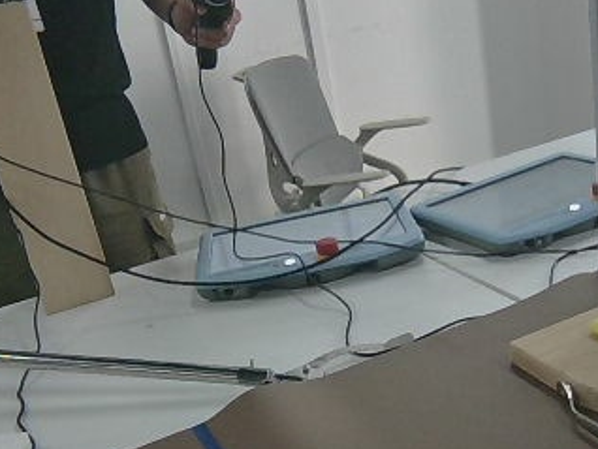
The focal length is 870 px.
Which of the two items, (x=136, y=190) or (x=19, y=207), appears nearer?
(x=19, y=207)

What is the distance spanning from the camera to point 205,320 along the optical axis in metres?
1.050

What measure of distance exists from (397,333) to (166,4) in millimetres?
757

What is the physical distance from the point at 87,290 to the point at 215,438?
622 mm

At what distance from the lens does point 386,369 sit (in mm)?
638

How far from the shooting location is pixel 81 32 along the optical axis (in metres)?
1.540

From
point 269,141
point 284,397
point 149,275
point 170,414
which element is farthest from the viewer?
point 269,141

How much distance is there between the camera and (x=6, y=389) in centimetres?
97.4

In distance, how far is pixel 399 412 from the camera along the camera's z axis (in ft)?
1.897

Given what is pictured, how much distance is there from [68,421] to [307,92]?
1577 mm

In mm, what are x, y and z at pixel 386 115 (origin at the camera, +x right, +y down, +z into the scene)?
(274, -339, 2758)

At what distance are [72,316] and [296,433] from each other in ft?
2.095

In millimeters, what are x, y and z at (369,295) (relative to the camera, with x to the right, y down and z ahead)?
(84, 85, 1030)

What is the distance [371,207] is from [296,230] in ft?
0.383

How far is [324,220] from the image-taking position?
3.997ft

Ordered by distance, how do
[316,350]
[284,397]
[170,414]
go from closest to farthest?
[284,397] < [170,414] < [316,350]

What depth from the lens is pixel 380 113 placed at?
108.18 inches

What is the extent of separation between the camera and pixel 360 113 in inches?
107.22

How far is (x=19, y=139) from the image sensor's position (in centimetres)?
110.7

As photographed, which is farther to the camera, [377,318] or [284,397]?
[377,318]

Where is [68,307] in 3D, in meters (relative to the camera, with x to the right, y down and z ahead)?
(-0.303, 0.110, 1.166)

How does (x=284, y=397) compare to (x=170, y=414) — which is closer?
(x=284, y=397)

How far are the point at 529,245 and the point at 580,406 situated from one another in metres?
0.539
